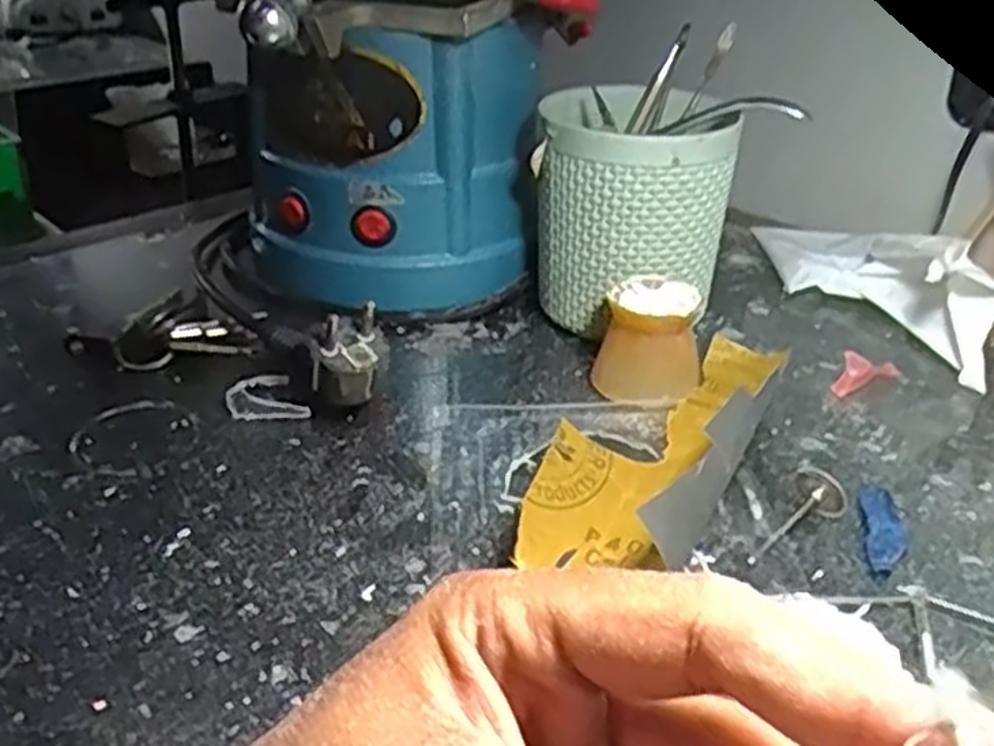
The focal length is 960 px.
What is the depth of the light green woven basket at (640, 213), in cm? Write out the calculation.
Edges: (590, 87), (590, 339)
Physical size ≈ 13.0 cm
Size in the image = 339 - 87 = 252 px
Depth = focal length * physical size / size in the image = 960 * 13.0 / 252 = 49.5 cm
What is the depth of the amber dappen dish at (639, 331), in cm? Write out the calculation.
Edges: (645, 275), (645, 403)
Physical size ≈ 5.9 cm
Size in the image = 403 - 275 = 128 px
Depth = focal length * physical size / size in the image = 960 * 5.9 / 128 = 44.2 cm
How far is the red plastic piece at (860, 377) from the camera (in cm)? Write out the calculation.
Edges: (830, 391), (895, 366)
Physical size ≈ 3.3 cm
Size in the image = sqrt((895 - 830)^2 + (391 - 366)^2) = 70 px
Depth = focal length * physical size / size in the image = 960 * 3.3 / 70 = 45.3 cm
